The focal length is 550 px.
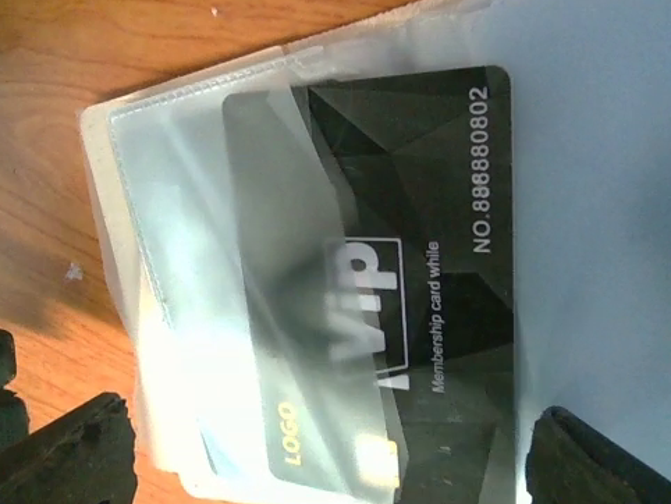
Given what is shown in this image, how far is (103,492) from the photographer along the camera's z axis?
8.7 centimetres

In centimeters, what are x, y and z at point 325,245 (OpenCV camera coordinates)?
(-0.2, -0.1, 10.4)

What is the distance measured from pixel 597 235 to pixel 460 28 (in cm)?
4.1

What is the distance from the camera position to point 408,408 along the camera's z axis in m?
0.106

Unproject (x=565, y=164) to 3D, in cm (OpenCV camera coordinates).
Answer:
(3.7, -1.4, 8.6)

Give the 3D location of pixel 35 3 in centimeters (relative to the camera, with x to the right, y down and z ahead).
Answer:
(-7.6, -6.3, 13.4)

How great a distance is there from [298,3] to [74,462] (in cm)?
8.9

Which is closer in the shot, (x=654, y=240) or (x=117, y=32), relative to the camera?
(x=654, y=240)

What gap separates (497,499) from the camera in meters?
0.104

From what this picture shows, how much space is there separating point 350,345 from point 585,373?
4.2 centimetres

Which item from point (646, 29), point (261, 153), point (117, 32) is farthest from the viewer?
point (117, 32)

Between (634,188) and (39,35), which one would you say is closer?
(634,188)

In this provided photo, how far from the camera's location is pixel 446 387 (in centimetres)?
10.2

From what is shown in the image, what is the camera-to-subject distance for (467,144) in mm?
90

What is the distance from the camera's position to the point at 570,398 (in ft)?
0.316

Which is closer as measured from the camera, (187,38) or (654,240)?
(654,240)

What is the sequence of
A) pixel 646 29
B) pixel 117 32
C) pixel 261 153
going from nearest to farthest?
pixel 646 29 → pixel 261 153 → pixel 117 32

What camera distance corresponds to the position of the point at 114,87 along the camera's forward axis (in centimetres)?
13.0

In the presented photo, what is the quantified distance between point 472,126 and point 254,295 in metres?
0.056

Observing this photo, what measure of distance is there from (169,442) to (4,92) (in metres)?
0.105

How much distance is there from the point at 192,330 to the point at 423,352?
56 mm

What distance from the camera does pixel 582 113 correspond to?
8.4 cm

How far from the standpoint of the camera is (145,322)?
13.7 cm
